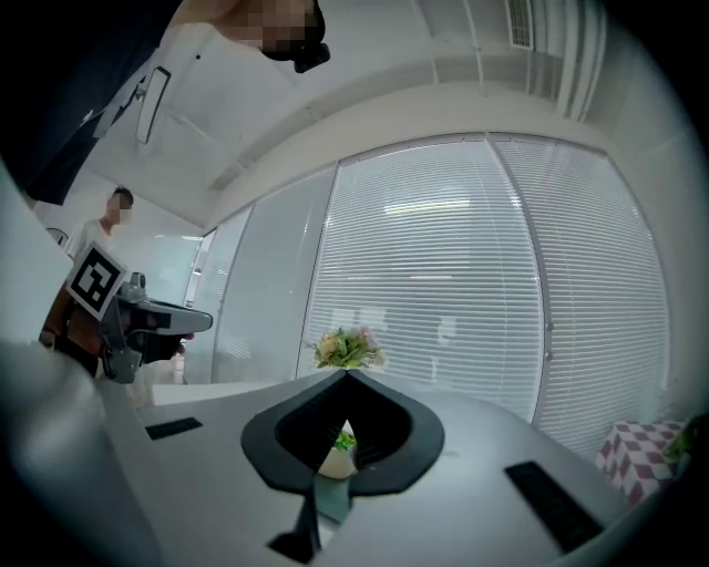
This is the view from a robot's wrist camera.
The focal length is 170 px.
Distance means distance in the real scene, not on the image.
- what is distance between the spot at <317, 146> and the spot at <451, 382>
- 2.13 m
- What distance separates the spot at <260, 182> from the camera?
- 1.83 m
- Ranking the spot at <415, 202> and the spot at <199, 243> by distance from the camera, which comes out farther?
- the spot at <199, 243>
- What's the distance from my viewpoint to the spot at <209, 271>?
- 1.83 m
